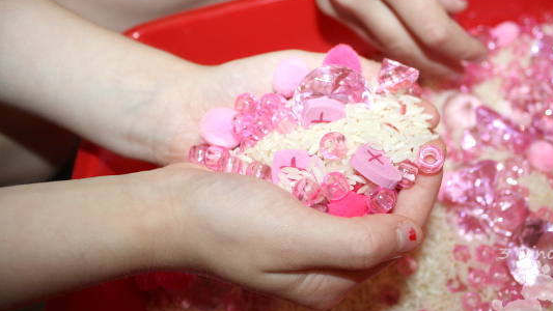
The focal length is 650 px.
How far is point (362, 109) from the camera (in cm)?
21.7
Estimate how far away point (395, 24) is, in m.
0.254
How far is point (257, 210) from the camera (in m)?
0.185
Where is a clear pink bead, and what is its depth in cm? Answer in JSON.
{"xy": [332, 87], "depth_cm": 21.8}
